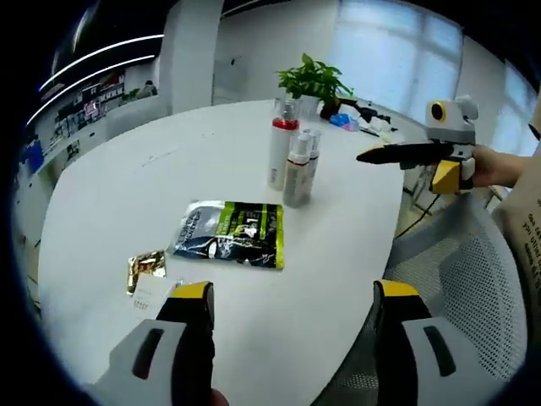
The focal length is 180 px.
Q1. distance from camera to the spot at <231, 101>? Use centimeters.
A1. The spot at <231, 101> appears at a camera distance of 265.8 cm.

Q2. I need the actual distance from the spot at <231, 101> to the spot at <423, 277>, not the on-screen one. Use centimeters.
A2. The straight-line distance between the spot at <231, 101> and the spot at <423, 277> is 339.6 cm.

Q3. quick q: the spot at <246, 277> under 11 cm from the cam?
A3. no

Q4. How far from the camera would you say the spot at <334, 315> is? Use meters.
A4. The distance between the lens and the spot at <334, 315> is 0.174 m.

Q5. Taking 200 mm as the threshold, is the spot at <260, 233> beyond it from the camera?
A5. yes

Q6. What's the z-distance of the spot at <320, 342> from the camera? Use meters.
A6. The camera sees the spot at <320, 342> at a depth of 0.148 m.

